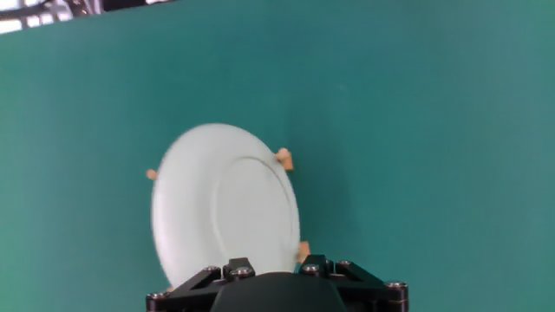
Q: Between the spot at x=127, y=97 and the spot at x=487, y=208, how far is it? [centimetres]
A: Approximately 47.1 centimeters.
Q: what is distance of the spot at x=337, y=63 to the camera
[centimetres]
A: The depth is 50.6 centimeters.
Q: Tell me how far it is between the spot at x=177, y=134 and the spot at x=455, y=56. [centimetres]
A: roughly 37.1 centimeters
Q: Distance of the spot at x=127, y=97 from the lens? [centimetres]
A: 50.0 centimeters from the camera.
Q: I'd like the distance from the camera to the spot at x=177, y=134. [centimetres]
A: About 49.6 centimeters from the camera.
